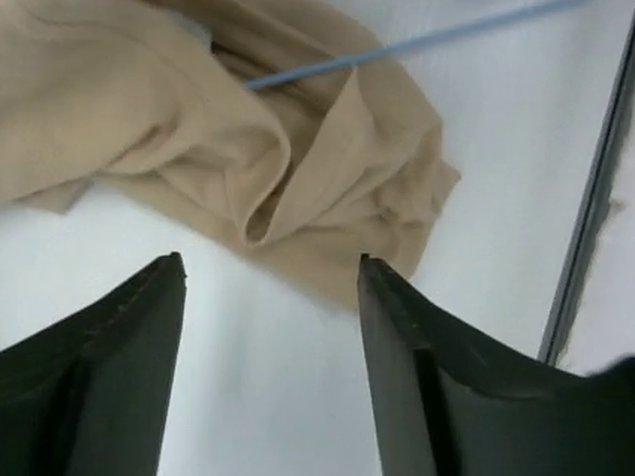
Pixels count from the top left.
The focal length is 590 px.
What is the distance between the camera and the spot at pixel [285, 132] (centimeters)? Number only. 27.4
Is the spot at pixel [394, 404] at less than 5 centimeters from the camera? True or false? false
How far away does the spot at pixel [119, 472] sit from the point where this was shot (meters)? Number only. 0.095
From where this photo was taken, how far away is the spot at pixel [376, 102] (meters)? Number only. 0.284
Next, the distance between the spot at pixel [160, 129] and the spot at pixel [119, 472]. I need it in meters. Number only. 0.195
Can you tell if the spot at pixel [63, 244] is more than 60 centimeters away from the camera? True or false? false
